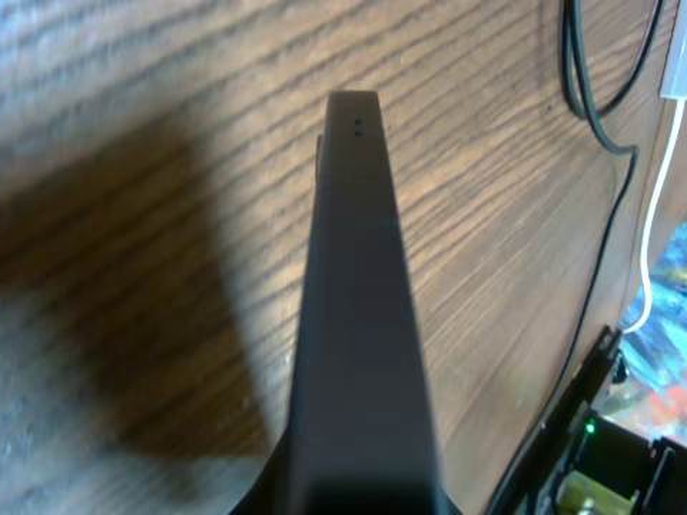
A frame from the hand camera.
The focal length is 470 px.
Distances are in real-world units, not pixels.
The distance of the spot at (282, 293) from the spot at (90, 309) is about 54 millimetres.
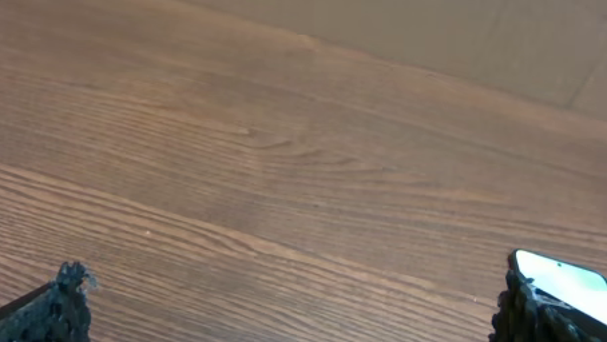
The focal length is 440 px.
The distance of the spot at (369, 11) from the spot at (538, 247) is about 362 millimetres.
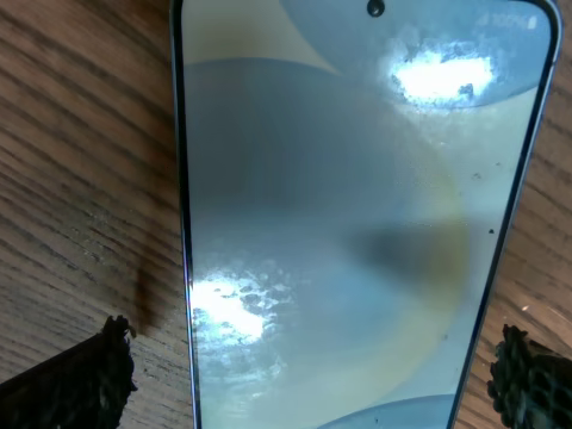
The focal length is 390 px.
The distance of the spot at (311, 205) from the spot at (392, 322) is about 40 millimetres.
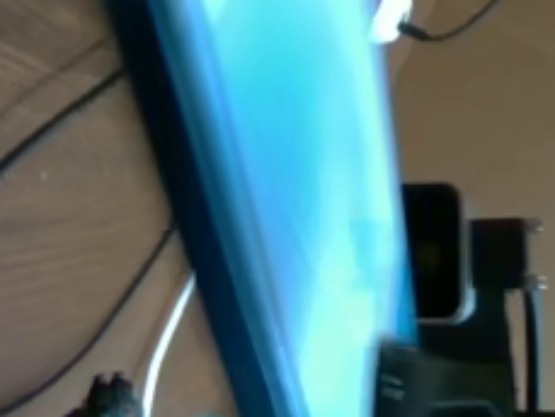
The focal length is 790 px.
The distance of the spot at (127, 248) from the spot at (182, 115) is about 473 millimetres.
